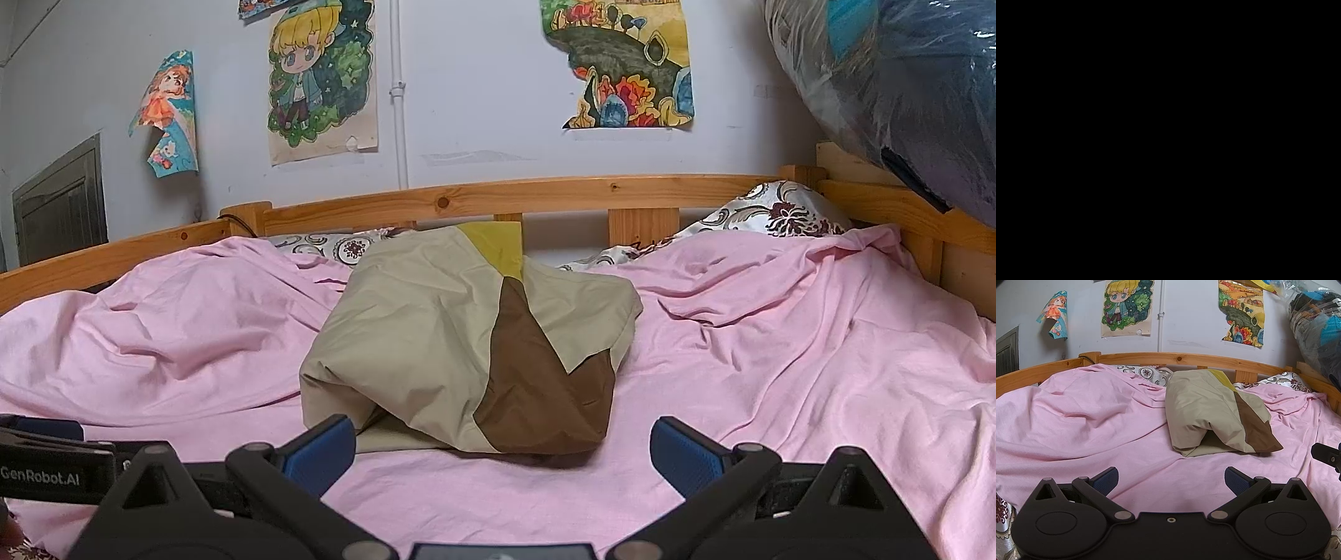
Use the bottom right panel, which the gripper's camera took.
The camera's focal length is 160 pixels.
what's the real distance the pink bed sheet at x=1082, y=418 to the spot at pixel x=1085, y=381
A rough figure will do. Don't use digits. fifteen centimetres
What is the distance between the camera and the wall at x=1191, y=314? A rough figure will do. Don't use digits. sixty-seven centimetres
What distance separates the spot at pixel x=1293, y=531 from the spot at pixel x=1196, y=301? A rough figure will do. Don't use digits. eighty-seven centimetres
